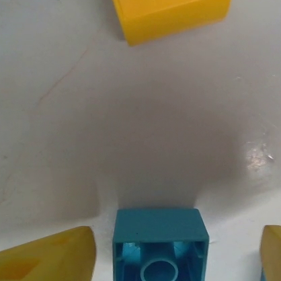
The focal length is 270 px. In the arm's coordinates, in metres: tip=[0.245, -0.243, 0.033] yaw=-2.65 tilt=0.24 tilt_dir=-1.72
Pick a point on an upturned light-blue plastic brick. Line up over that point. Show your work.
Upturned light-blue plastic brick: at (160, 250)
Going straight down, the gripper lands at: (177, 239)
Error right in the picture ≈ -0.006 m
Error up in the picture ≈ -0.003 m
Picture right, in the arm's axes = (cos(yaw), sin(yaw)) = (cos(-2.65), sin(-2.65)) = (-0.882, -0.472)
Picture up, in the arm's axes = (-sin(yaw), cos(yaw)) = (0.472, -0.882)
Move = error right * picture right + error up * picture up = -0.006 * (-0.882, -0.472) + (-0.003) * (0.472, -0.882) = (0.004, 0.005) m
New position = tip + move = (0.245, -0.243) + (0.004, 0.005) = (0.249, -0.238) m
Length of the move = sqrt(0.004^2 + 0.005^2) = 0.006 m
Already lined up (within 0.02 m)? 0.006 < 0.02, so yes
